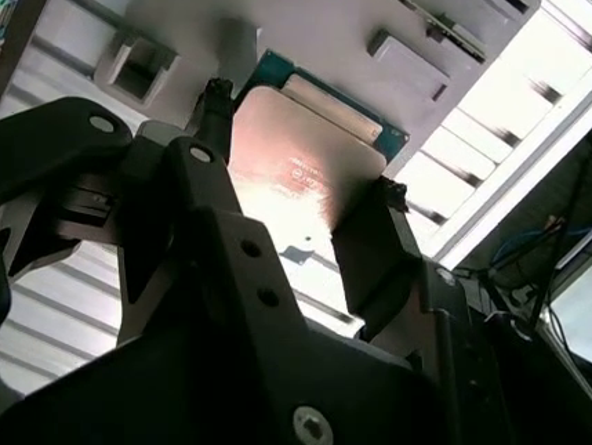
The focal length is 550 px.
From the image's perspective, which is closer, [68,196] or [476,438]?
[476,438]

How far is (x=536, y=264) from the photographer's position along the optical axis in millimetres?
1453

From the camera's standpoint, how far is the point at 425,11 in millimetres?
331

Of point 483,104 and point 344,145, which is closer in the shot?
point 344,145

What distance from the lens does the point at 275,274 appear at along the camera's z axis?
84mm

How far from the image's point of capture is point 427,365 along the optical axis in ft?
0.304

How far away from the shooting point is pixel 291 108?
0.135 metres

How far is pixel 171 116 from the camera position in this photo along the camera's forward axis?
1.214ft

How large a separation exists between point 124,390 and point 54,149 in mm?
46

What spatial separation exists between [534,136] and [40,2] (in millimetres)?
348

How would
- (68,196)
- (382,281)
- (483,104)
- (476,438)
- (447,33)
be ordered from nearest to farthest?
(476,438) < (68,196) < (382,281) < (447,33) < (483,104)

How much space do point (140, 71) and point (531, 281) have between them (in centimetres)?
135.8

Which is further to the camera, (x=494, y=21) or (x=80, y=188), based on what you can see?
(x=494, y=21)

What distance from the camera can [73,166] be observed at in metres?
0.092

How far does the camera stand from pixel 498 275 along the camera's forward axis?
4.805 ft

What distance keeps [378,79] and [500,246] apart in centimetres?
126.8

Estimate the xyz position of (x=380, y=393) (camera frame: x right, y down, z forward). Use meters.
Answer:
(0.012, 0.025, 0.082)

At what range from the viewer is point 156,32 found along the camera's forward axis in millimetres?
341

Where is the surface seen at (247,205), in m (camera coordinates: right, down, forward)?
(-0.013, -0.005, 0.150)

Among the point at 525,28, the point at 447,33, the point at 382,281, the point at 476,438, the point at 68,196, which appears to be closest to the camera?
the point at 476,438

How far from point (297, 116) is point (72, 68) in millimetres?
275

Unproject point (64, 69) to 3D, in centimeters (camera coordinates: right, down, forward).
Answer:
(-15.6, -10.3, 35.3)

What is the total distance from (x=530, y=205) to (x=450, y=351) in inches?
58.78
